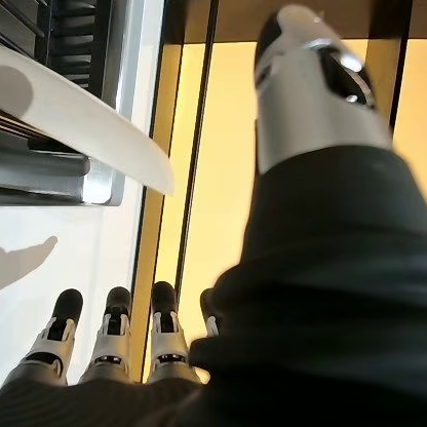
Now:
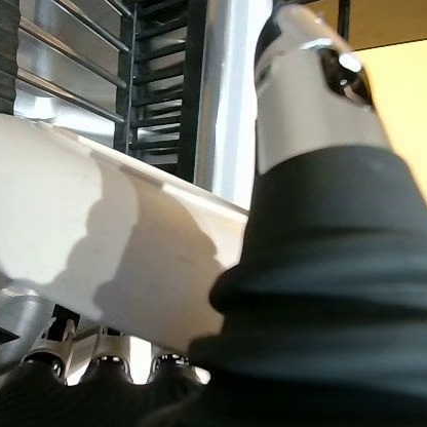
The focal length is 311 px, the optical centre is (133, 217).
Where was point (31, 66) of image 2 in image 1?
out of view
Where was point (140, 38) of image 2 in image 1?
out of view
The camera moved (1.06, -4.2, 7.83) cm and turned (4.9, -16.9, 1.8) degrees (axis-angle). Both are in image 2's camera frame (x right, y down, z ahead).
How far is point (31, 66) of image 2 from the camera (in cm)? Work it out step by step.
In image 1: out of view, so can't triangulate
Depth ≈ 20.5 cm
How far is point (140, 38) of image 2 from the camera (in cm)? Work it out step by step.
In image 1: out of view, so can't triangulate
Depth ≈ 26.3 cm
